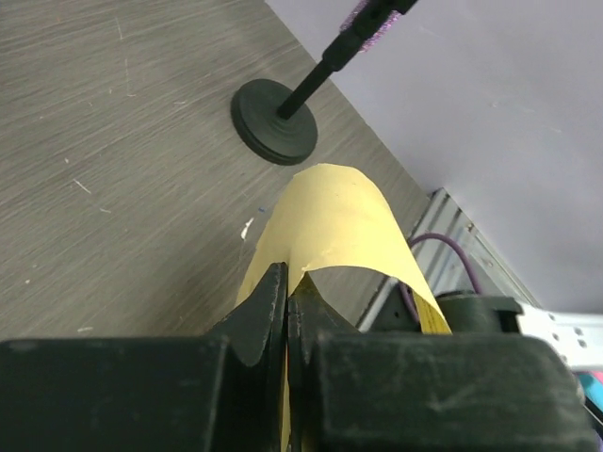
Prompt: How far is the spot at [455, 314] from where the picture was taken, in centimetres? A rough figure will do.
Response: 32 centimetres or so.

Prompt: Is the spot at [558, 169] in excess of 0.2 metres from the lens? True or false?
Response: true

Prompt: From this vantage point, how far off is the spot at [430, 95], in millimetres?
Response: Looks like 559 millimetres.

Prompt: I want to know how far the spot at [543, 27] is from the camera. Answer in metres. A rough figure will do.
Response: Close to 0.46 metres.

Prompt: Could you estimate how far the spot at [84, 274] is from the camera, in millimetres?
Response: It's about 296 millimetres away.

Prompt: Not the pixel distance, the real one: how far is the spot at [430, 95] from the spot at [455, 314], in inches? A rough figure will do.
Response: The distance is about 14 inches.

